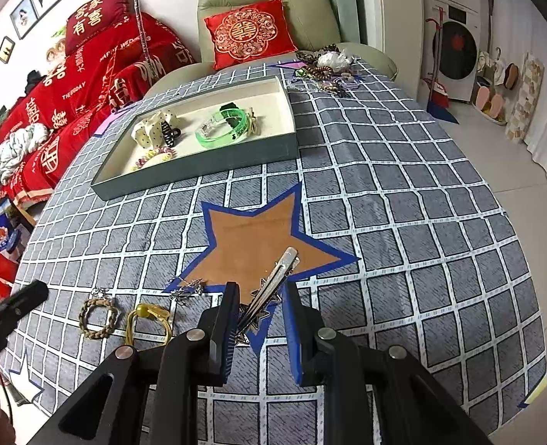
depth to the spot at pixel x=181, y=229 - 0.230 m
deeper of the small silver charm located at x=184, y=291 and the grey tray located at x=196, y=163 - the grey tray
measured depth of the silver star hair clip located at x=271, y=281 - 0.125 m
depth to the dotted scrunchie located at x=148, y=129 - 0.318 m
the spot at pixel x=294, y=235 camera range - 0.206 m
